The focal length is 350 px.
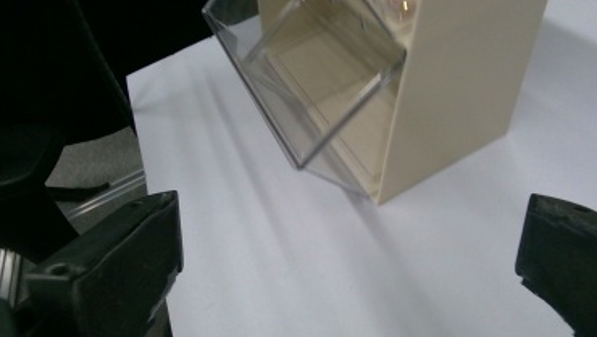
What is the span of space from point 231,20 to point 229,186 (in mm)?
177

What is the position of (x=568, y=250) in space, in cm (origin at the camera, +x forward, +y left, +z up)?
(6.7, -5.4, -1.6)

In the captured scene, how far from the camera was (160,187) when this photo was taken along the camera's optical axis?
0.351m

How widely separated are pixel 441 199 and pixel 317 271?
0.360 feet

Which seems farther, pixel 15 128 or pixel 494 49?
pixel 15 128

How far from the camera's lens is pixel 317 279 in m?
0.254

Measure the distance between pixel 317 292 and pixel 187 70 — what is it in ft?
1.146

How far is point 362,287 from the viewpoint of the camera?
0.791 feet

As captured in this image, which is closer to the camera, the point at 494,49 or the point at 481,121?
the point at 494,49

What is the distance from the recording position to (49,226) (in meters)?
0.446

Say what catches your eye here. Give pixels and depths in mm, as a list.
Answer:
- box (463,79): 217 mm

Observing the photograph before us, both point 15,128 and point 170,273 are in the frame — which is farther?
point 15,128

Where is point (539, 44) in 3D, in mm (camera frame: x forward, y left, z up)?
(332, -235, 121)

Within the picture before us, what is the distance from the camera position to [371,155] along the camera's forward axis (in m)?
0.300

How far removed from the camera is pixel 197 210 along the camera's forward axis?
1.056ft

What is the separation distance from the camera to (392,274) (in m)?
0.241

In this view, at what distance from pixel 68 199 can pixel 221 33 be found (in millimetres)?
1236

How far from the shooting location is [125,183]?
1.339 m
